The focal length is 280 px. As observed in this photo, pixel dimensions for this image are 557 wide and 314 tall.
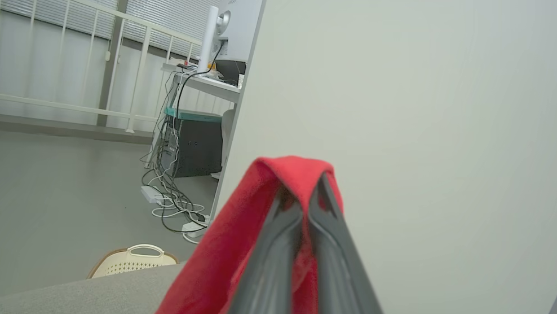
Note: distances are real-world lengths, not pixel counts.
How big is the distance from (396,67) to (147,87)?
229.0 cm

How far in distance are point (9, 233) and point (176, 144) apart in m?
1.026

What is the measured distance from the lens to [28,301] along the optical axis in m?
0.437

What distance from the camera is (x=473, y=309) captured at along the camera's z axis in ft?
1.492

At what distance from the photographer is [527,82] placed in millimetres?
431

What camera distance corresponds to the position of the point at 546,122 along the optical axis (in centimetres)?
40.7

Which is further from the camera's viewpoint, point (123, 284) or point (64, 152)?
point (64, 152)

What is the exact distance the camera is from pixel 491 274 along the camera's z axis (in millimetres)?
441

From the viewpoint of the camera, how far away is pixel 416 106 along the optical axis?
57.3cm

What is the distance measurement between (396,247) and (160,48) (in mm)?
2403

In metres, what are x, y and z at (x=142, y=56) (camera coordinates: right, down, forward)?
(-1.074, -0.800, 2.294)

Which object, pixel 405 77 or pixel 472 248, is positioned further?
pixel 405 77

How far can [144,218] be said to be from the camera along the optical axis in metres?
1.514

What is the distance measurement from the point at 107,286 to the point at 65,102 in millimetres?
2171

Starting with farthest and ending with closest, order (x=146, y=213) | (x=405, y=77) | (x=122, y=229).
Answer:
(x=146, y=213), (x=122, y=229), (x=405, y=77)

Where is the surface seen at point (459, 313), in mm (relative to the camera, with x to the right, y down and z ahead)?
(338, 294, 471)

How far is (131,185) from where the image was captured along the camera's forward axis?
186.8 cm
